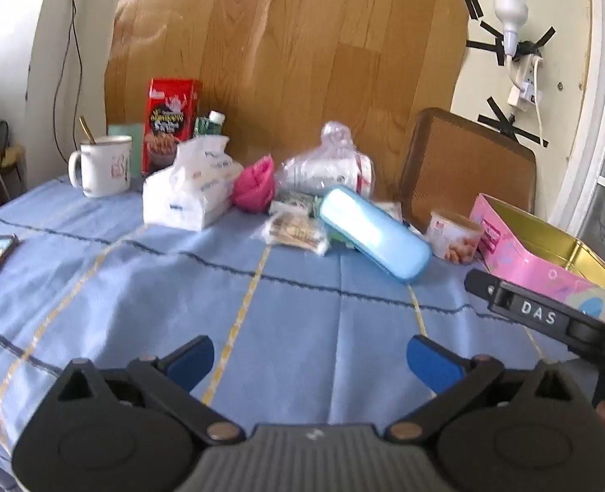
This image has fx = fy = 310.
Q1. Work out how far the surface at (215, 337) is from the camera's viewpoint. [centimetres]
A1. 20.4 centimetres

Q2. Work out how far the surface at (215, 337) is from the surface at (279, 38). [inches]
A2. 22.1 inches

